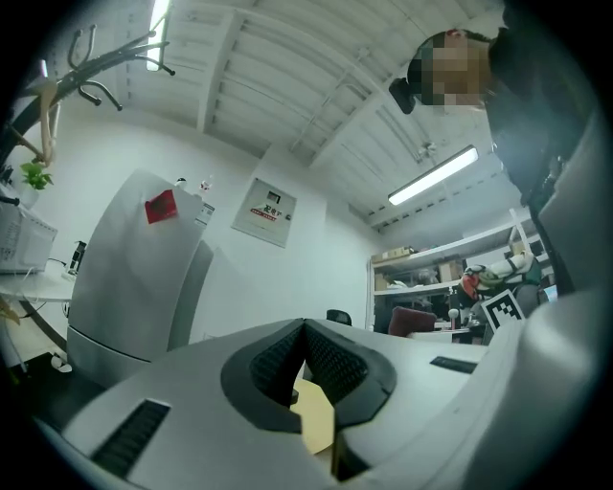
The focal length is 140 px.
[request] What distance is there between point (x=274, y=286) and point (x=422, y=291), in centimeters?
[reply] That's roughly 173.1 centimeters.
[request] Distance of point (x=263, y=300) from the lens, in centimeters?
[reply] Close to 100.4 centimeters.
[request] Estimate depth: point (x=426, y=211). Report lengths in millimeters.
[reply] Around 2081 millimeters.
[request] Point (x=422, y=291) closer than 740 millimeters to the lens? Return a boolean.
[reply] false
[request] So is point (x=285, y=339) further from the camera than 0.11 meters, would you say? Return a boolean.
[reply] false
